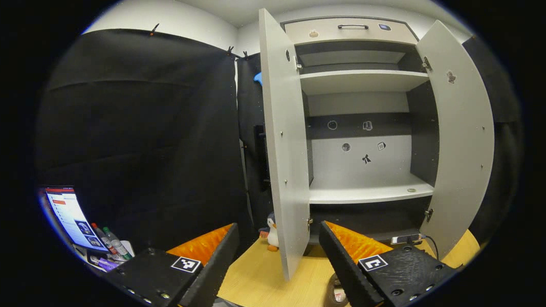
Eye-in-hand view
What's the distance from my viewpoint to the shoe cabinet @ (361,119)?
Its depth is about 0.589 m.
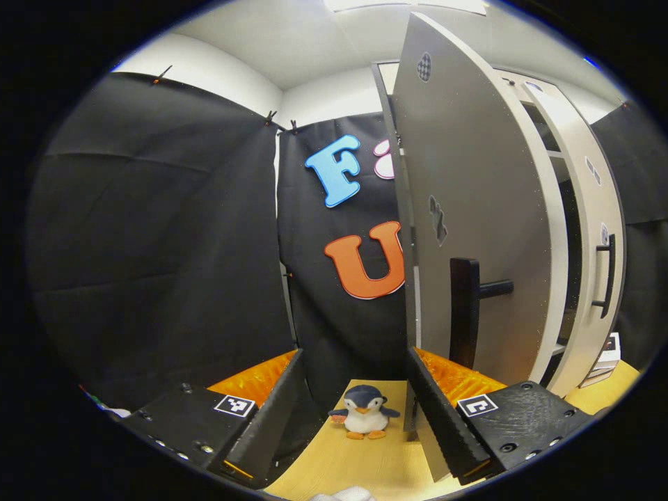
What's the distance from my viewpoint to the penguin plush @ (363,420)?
Its depth is about 0.428 m.
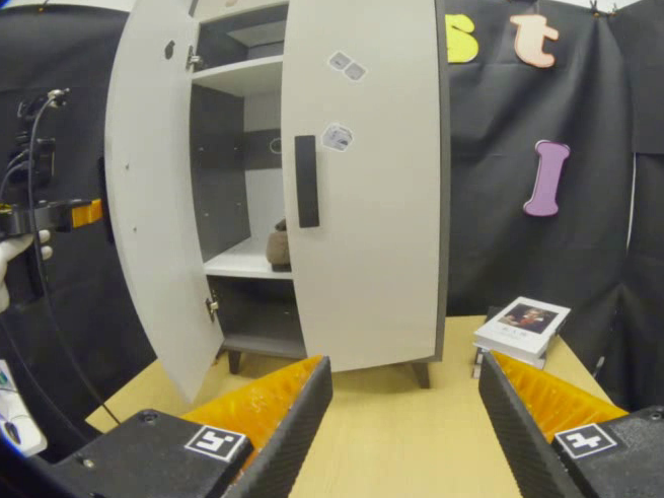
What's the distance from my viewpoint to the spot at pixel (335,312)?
Its depth is about 0.582 m.
